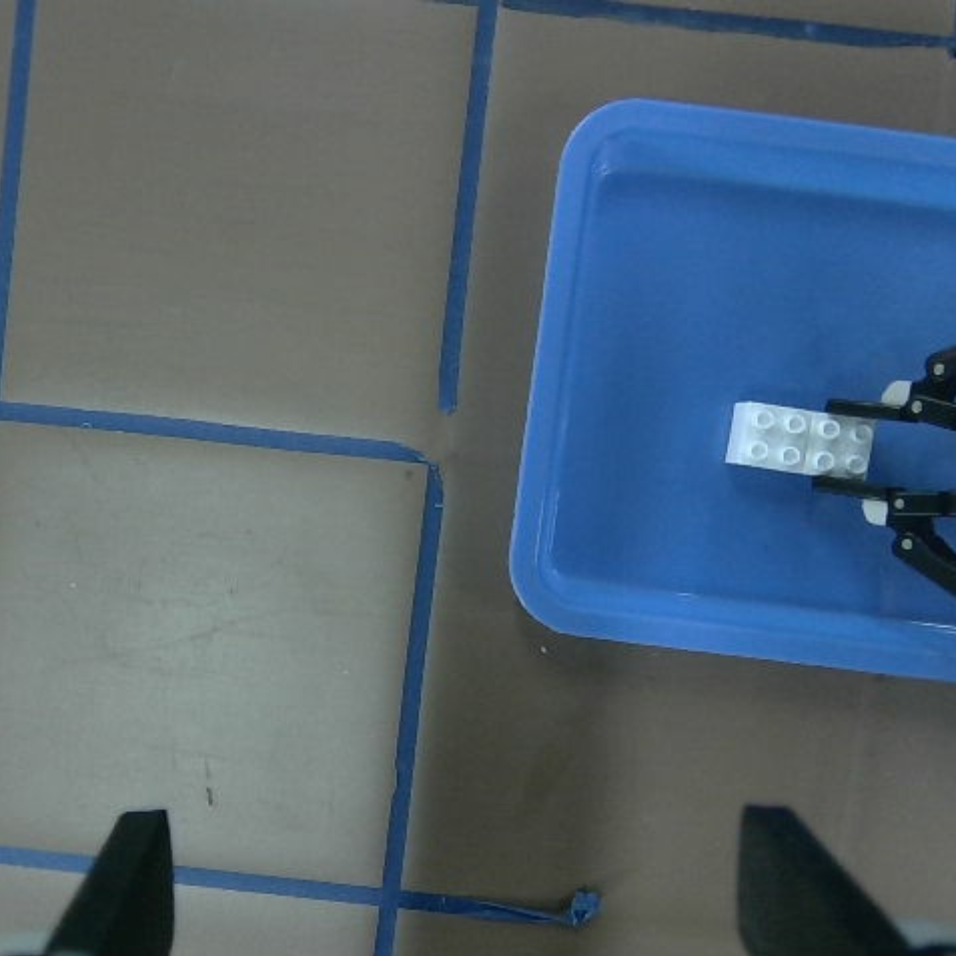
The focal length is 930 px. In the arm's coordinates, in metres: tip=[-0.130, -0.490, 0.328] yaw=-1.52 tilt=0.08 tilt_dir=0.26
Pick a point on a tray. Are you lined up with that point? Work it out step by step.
Tray: pixel (704, 261)
Going straight down, the gripper lands at: (422, 572)
Gap right in the image ≈ 0.148 m
Gap up in the image ≈ 0.164 m
Image right, in the arm's axes = (cos(yaw), sin(yaw)) = (cos(-1.52), sin(-1.52)) = (0.051, -0.999)
Image up, in the arm's axes = (-sin(yaw), cos(yaw)) = (0.999, 0.051)
Move = gap right · image right + gap up · image up = 0.148 · (0.051, -0.999) + 0.164 · (0.999, 0.051) = (0.171, -0.139) m
Goal = tip + move = (-0.130, -0.490) + (0.171, -0.139) = (0.041, -0.629) m
Distance to move = √(0.171² + (-0.139)²) = 0.220 m
Lined up (within 0.02 m)? 0.220 ≥ 0.02, so no
